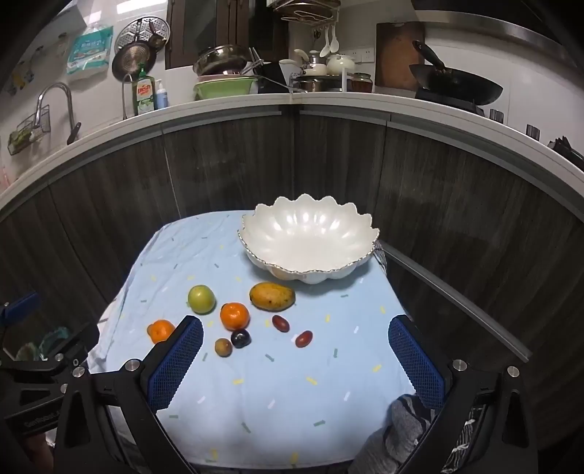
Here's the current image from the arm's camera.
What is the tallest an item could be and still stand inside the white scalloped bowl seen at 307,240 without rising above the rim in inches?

2.4

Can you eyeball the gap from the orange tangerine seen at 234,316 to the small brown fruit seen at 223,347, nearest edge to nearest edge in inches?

1.1

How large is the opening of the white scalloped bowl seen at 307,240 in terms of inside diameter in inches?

10.7

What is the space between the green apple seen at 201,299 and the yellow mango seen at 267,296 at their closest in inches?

2.5

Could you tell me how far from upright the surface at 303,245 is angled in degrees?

90

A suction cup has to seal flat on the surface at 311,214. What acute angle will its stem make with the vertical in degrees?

48

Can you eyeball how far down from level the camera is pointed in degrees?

34

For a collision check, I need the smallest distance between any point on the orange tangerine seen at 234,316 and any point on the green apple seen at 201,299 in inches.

1.2

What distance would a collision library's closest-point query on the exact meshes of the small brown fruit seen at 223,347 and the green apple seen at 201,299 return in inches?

2.8

